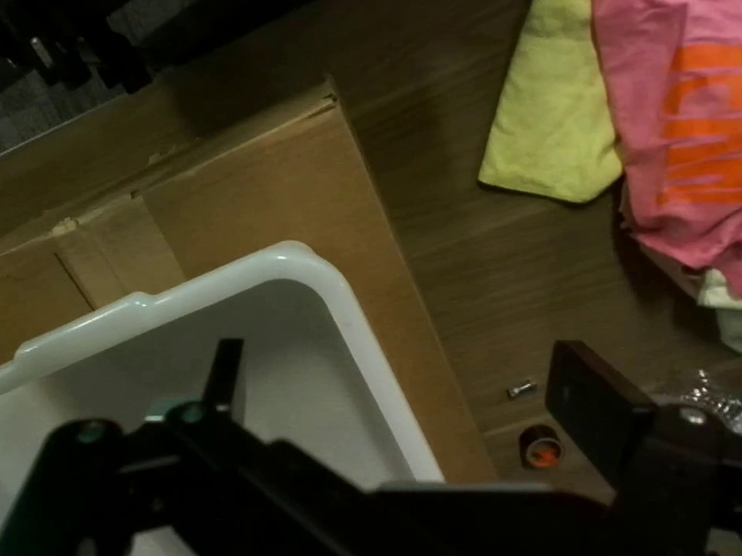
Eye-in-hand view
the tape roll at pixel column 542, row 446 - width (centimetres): 5
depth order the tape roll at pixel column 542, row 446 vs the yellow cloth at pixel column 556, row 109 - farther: tape roll
